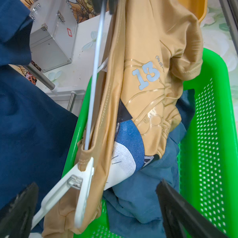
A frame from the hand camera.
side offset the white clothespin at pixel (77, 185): left: 2.1 centimeters
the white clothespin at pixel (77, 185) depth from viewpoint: 12.7 centimeters
